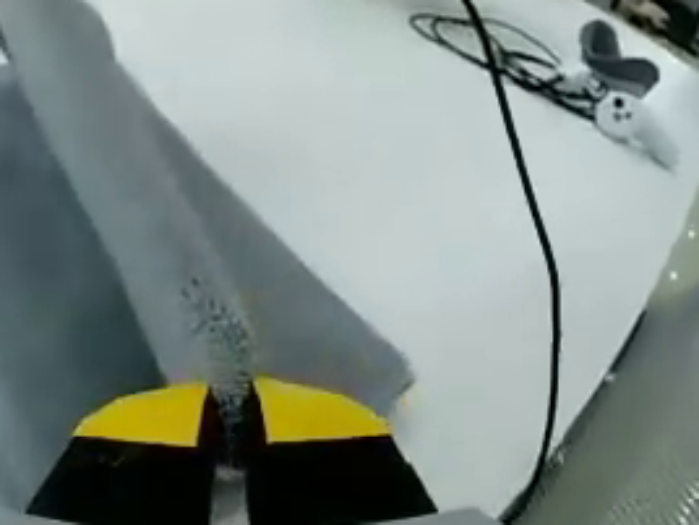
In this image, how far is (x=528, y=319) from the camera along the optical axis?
0.349m

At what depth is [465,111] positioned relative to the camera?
55.6 centimetres

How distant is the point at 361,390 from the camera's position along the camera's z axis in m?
0.253

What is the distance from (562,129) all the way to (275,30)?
35.8cm

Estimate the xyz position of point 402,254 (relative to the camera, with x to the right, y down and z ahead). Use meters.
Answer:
(0.034, -0.004, 0.353)

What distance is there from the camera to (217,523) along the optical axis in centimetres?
18.9

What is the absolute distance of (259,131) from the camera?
396 millimetres

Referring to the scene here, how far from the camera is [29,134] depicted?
292 millimetres

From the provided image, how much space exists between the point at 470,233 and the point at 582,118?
0.390m

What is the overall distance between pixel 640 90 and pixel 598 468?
2.312ft

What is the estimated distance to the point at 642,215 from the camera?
0.524 meters

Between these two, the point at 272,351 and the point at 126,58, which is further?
the point at 126,58

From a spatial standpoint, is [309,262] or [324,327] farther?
[309,262]

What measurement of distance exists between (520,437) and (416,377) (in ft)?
0.222

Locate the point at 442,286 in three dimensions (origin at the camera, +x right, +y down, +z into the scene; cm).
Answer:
(5.8, 1.6, 34.6)

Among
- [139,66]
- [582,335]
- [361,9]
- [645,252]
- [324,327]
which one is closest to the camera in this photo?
[324,327]

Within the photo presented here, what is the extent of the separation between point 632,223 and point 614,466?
1.017ft

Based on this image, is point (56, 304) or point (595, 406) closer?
point (56, 304)

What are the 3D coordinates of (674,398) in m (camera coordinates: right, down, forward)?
(0.200, 0.094, 0.292)

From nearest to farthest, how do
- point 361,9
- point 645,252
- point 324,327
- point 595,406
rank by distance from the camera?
point 324,327 → point 595,406 → point 645,252 → point 361,9

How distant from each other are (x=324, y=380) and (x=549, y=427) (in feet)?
0.436

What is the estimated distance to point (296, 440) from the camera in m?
0.095

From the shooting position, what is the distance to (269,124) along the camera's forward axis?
0.410 m
